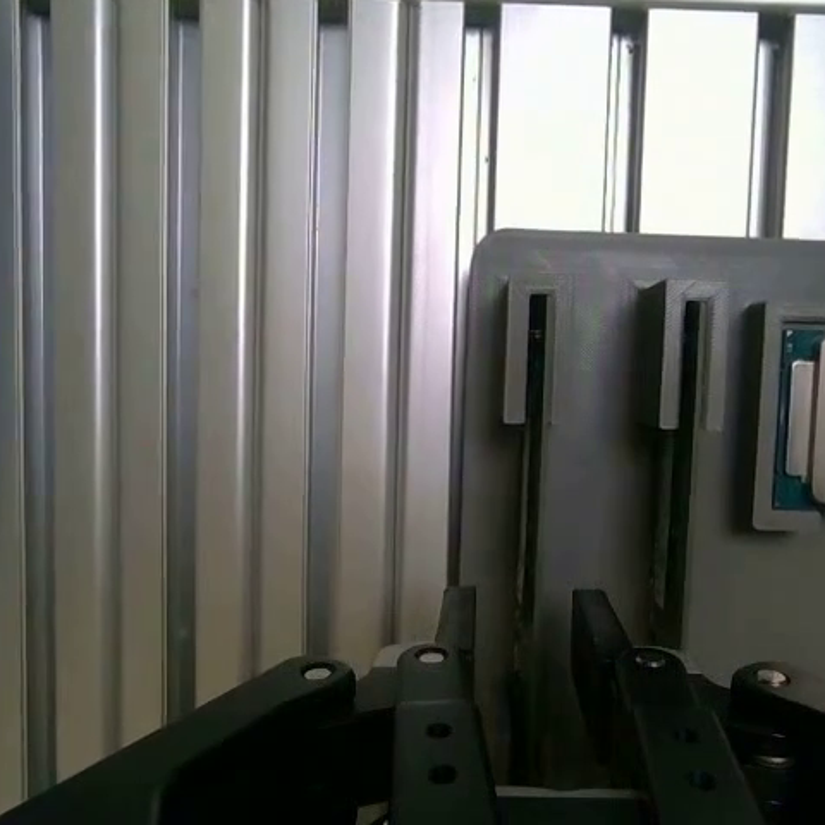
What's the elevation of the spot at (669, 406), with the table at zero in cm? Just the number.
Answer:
3.0
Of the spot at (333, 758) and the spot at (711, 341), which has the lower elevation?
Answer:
spot at (711, 341)
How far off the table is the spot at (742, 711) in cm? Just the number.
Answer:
8.8
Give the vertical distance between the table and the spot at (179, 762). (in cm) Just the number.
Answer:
11.0
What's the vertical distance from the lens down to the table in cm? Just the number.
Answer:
18.8
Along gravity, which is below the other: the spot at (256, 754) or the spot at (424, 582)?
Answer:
spot at (424, 582)
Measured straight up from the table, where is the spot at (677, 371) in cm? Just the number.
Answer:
2.9
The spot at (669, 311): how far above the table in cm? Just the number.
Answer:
3.0
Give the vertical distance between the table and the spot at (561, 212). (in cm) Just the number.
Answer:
0.0
